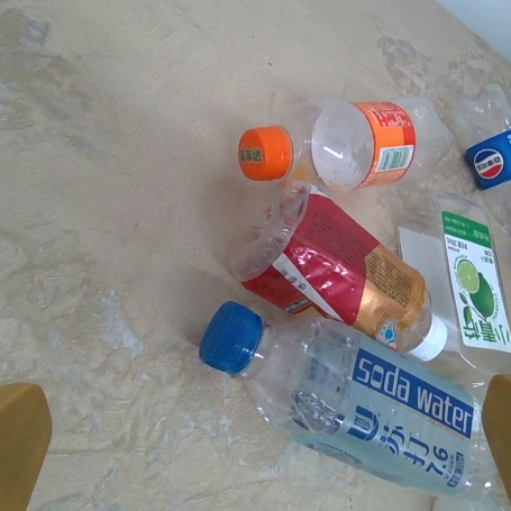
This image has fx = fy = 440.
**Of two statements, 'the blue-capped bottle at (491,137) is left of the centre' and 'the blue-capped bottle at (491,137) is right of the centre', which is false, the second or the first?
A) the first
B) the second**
A)

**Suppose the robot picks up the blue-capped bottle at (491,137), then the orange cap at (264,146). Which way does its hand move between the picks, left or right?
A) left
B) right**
A)

